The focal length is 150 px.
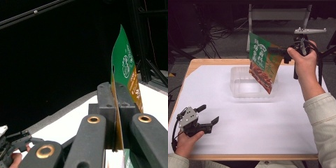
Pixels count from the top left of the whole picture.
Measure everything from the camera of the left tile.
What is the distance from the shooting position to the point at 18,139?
1.344 feet

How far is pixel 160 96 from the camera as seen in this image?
1.714 feet

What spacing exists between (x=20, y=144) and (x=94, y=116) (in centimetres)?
40.3

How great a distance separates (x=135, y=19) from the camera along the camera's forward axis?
49.40 inches

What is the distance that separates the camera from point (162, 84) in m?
1.564

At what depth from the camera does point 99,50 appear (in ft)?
4.597

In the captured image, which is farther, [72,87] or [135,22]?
[72,87]

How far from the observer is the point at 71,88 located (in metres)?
1.453

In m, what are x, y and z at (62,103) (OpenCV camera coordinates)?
(-0.202, 0.193, 1.493)

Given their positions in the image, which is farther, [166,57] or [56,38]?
[166,57]

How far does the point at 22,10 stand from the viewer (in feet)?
3.348

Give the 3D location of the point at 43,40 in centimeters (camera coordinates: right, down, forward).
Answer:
(-30.1, -32.6, 116.1)

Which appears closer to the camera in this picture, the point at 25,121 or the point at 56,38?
the point at 56,38

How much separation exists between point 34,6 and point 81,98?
35.21 inches

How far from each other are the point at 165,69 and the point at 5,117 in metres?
1.675

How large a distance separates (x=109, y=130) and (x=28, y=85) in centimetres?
127.9

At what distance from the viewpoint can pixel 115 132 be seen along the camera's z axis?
0.080 meters
